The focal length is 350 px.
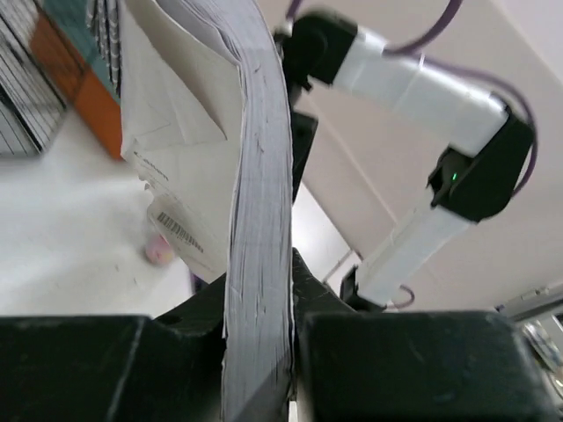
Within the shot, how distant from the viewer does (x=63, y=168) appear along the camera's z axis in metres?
0.454

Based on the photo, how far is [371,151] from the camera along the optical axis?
82.4 centimetres

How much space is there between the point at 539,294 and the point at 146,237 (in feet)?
2.583

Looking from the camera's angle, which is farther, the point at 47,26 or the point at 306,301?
the point at 47,26

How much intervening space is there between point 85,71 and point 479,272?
2.760 feet

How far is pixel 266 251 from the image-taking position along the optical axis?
7.0cm

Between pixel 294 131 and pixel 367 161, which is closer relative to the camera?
pixel 294 131

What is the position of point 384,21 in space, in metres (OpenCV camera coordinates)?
(0.213, -0.411, 0.721)

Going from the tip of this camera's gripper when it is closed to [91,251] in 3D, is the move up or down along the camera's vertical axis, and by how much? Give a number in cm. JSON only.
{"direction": "down", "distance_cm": 2.7}

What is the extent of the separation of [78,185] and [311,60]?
344mm

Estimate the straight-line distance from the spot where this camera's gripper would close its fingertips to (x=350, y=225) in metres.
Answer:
0.767

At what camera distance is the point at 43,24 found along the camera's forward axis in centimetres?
48.4

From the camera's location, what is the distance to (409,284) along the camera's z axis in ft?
2.783

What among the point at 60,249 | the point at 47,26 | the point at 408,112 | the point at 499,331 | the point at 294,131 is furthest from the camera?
the point at 47,26

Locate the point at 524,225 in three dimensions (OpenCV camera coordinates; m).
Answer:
(0.493, 0.020, 0.698)

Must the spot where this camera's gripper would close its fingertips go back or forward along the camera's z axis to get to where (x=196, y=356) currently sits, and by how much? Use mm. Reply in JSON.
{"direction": "back", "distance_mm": 102}

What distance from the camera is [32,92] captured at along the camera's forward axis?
1.575 ft

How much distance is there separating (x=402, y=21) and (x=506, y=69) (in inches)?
8.82

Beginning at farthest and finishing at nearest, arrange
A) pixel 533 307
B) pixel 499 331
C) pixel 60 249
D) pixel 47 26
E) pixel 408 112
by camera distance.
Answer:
pixel 533 307
pixel 47 26
pixel 60 249
pixel 408 112
pixel 499 331

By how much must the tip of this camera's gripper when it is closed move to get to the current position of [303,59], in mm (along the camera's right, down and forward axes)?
(24, -166, 179)

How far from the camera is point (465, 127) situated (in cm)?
35.9

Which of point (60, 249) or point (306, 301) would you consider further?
point (60, 249)

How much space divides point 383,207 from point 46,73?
2.347 ft

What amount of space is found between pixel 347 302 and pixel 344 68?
35.7 centimetres

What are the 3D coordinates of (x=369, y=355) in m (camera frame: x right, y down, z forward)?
(0.008, 0.013, 0.031)

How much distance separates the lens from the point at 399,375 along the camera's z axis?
3.0cm

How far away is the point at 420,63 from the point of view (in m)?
0.339
